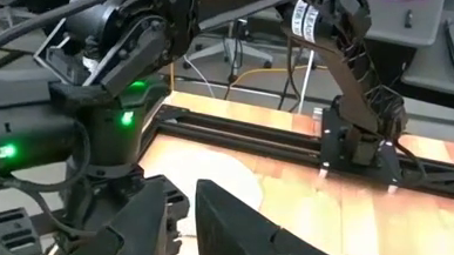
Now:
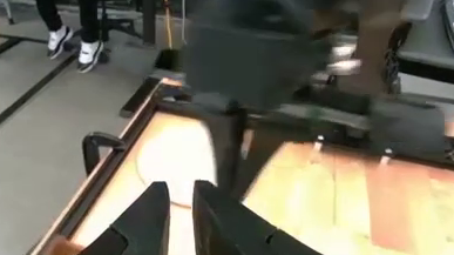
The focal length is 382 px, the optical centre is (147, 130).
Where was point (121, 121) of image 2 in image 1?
hidden
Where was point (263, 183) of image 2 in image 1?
[269, 209]
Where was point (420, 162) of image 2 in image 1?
[429, 191]
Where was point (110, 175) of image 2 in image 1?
hidden
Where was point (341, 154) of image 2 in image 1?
[348, 182]
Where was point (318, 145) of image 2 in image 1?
[324, 172]
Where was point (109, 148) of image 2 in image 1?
hidden
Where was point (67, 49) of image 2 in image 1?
hidden
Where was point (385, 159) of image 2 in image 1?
[392, 188]
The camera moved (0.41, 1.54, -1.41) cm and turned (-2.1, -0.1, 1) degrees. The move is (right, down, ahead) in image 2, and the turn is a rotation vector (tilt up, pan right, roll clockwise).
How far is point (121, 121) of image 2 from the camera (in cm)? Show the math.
Match in image 1: hidden, so can't triangulate
Depth by eye: about 212.4 cm
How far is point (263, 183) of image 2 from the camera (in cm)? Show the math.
Match in image 1: (269, 209)
Lens distortion: small
With the camera's turn undone = (269, 209) rotated by (2.1, 0.1, -1) degrees = (270, 192)
Parallax in y = 192 - 183 = 9 px, too small to triangulate
Depth by eye: about 59.8 cm
